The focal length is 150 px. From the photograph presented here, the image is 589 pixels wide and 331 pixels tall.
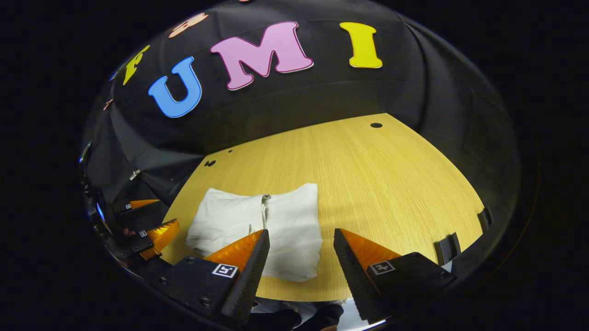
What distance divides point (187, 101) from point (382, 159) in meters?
0.85

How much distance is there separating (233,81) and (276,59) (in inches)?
8.04

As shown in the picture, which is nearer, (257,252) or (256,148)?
(257,252)

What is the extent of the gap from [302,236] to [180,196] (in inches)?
27.24

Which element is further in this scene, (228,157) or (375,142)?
(228,157)

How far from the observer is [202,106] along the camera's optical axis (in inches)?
21.23

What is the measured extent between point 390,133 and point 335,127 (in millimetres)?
258

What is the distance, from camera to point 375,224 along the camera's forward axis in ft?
0.83

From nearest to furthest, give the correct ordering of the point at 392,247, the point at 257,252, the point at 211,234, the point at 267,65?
the point at 257,252, the point at 392,247, the point at 211,234, the point at 267,65

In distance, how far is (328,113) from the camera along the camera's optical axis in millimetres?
648

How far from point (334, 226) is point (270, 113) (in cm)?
59.2

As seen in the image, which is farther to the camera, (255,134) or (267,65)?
(255,134)

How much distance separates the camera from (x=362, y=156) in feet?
1.44

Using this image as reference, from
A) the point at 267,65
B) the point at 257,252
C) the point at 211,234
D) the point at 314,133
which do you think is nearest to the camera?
the point at 257,252

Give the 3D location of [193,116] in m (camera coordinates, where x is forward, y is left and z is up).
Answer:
(0.568, 0.514, 0.303)

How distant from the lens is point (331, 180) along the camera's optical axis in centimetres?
39.6

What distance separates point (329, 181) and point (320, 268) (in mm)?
254

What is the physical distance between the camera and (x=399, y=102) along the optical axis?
557 millimetres

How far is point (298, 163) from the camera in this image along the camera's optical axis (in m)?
0.51

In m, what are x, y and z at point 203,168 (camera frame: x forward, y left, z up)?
(0.726, 0.530, 0.002)

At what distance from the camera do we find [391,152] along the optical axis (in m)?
0.41

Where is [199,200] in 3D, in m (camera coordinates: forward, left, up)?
(0.514, 0.409, -0.148)

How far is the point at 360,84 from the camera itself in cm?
50.8
